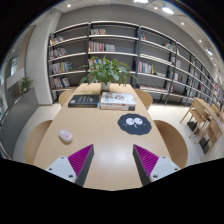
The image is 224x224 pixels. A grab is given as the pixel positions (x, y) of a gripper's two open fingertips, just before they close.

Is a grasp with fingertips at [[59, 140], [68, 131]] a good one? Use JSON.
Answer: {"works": true}

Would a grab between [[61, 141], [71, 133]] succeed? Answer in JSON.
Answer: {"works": true}

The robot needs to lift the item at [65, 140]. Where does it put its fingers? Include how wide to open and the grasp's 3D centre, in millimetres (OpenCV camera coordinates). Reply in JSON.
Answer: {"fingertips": [[60, 141], [71, 132]], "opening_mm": 84, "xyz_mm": [-244, 135, 403]}

